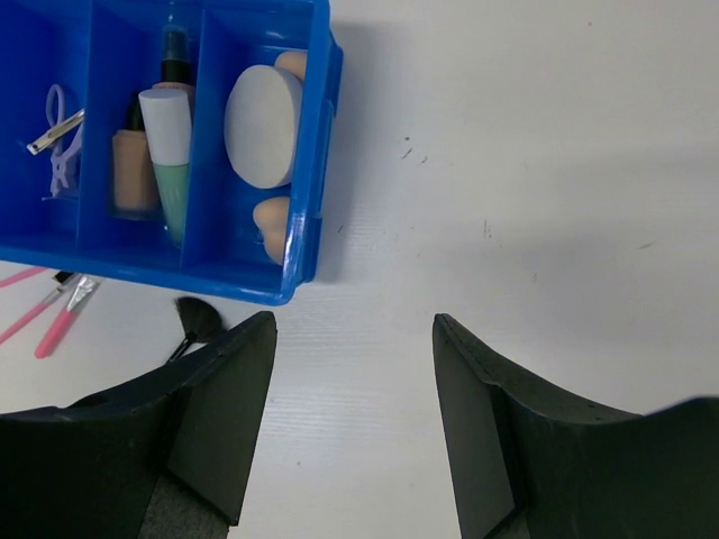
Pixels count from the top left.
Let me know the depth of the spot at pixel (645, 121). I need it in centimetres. 33 centimeters
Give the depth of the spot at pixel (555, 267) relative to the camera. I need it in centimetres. 35 centimeters
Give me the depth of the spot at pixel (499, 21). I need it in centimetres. 33 centimeters
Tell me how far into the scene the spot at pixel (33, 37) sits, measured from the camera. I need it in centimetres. 35 centimeters
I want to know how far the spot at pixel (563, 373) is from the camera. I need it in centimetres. 35 centimeters
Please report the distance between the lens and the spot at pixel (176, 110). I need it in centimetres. 29 centimeters
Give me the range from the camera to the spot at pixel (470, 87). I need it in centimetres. 34 centimeters
